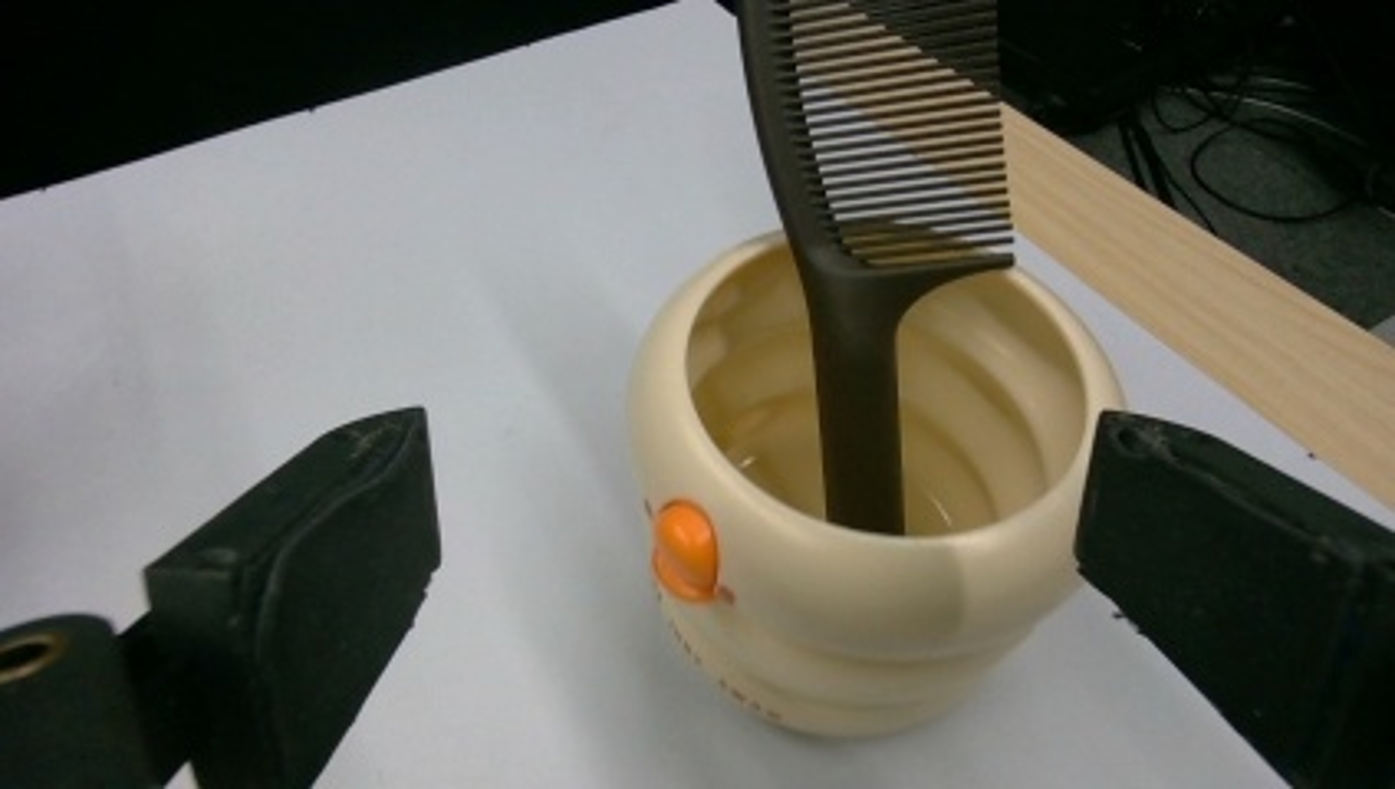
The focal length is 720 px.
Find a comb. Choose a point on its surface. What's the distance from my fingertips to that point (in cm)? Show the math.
Where the fingertips would meet: at (753, 435), depth ≈ 11.2 cm
Comb: at (870, 73), depth ≈ 14.6 cm
Forward = object depth - fingertip depth = 14.6 - 11.2 = 3.4 cm
Right of the fingertips ≈ 2.7 cm
Down from the fingertips ≈ -7.2 cm
Straight-line distance = √(forward² + right² + down²) = √(3.4² + 2.7² + (-7.2)²) = 8.4 cm
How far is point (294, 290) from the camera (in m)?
0.30
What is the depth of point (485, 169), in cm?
34.7
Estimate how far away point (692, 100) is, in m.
0.38
